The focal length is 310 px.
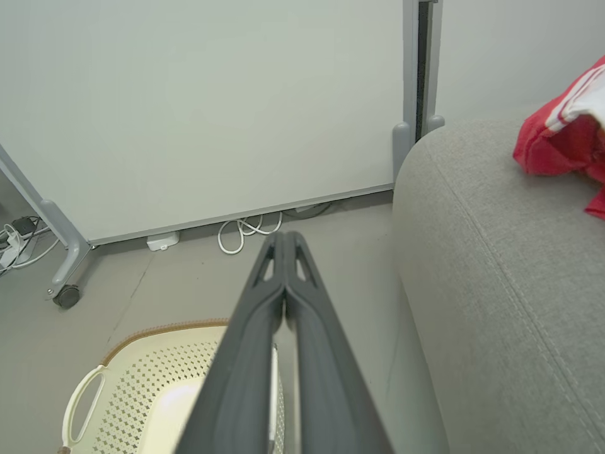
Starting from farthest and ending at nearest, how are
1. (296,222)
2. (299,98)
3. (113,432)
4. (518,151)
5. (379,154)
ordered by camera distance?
(296,222) > (379,154) > (299,98) > (113,432) > (518,151)

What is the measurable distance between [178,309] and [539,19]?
99.9cm

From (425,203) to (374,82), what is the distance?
39.4cm

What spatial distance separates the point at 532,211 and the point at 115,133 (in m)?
0.804

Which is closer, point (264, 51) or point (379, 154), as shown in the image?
point (264, 51)

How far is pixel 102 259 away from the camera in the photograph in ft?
3.111

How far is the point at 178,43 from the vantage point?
1.938ft

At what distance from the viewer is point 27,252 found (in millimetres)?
1069

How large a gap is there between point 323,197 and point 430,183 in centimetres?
46.7

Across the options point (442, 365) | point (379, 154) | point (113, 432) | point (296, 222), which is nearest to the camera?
point (442, 365)

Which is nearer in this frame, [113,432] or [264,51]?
[113,432]

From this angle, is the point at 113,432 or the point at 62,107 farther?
the point at 62,107

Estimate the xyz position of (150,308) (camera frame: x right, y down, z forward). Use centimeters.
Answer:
(-38.5, 20.6, 75.4)

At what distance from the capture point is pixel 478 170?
0.348 meters

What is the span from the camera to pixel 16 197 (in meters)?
1.542

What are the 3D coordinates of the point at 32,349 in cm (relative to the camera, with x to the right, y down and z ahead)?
(-68.6, 31.1, 72.2)

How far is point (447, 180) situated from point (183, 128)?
23.10 inches

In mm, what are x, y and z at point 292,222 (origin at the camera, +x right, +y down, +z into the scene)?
(-32, -15, 910)

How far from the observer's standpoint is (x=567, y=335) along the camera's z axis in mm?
203

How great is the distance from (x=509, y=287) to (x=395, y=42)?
559mm

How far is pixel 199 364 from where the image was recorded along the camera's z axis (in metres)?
0.553

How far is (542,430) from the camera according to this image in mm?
191

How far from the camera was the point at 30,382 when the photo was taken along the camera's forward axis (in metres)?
0.650
